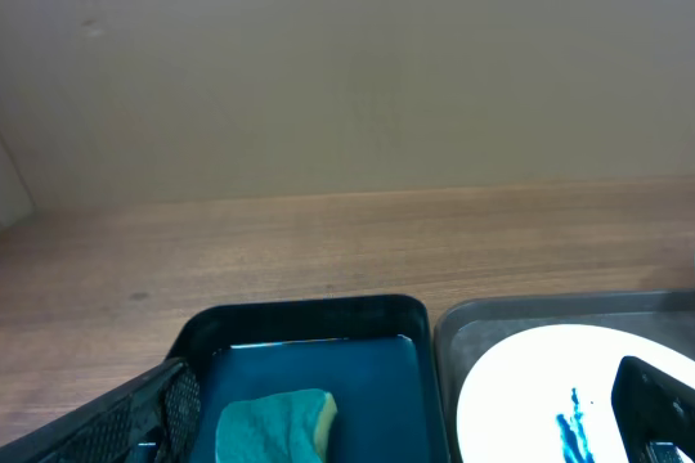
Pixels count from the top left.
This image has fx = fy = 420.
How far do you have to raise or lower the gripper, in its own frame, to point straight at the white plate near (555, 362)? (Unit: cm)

The up/down move of the end effector in its own frame that lines it up with the white plate near (555, 362) is 14.6 centimetres down.

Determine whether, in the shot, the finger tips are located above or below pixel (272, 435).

The finger tips appear above pixel (272, 435) in the shot.

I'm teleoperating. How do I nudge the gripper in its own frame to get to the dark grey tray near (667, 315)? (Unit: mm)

The gripper should go 226 millimetres right, 150 millimetres down and 220 millimetres forward.

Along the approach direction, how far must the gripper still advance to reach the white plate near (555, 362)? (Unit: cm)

Roughly 16.1 centimetres.

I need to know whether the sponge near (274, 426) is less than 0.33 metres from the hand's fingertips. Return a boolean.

True

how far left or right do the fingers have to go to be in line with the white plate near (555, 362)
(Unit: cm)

11.0 centimetres right, approximately.

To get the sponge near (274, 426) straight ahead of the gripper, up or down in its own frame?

To aim directly at the sponge near (274, 426), the end effector must shift, in its own frame, down.

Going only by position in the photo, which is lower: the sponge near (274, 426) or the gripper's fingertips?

The sponge near (274, 426) is lower in the photo.

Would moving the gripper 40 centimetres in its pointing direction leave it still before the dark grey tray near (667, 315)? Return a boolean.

False

